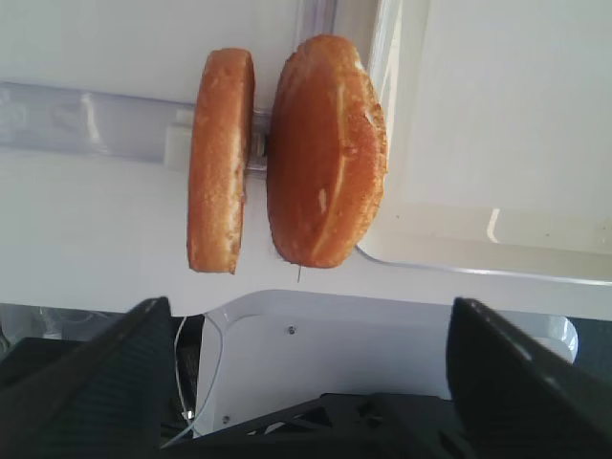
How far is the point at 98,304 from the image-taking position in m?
0.280

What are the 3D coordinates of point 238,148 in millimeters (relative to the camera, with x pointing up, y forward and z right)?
(20, 160, -23)

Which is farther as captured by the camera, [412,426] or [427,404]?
[427,404]

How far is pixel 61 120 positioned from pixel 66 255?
0.077 meters

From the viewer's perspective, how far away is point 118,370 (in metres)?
0.086

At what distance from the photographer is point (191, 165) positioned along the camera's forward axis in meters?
0.158

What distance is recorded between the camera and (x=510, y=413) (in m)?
0.086

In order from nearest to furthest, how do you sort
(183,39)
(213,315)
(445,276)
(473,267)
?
(183,39) → (473,267) → (445,276) → (213,315)

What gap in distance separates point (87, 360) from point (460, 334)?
7.8cm

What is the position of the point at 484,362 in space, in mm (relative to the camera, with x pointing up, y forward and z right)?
(-31, 96, 36)

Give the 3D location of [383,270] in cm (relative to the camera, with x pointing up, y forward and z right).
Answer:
(-3.8, 28.6, 4.7)

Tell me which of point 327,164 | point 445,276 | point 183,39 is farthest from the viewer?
point 445,276

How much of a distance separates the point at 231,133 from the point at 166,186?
0.115 metres

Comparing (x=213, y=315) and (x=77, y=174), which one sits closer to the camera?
(x=77, y=174)

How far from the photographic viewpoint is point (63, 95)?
0.241 meters

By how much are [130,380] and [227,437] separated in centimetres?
32.2

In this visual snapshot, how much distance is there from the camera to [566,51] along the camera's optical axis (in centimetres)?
25.0

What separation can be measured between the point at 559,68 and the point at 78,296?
29.9cm

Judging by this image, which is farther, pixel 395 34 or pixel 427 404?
pixel 427 404

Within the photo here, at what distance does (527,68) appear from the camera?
0.824 ft

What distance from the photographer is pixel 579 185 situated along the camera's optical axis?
27.4 cm

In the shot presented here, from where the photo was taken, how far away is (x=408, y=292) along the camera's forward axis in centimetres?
29.2

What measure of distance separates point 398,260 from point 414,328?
318 millimetres
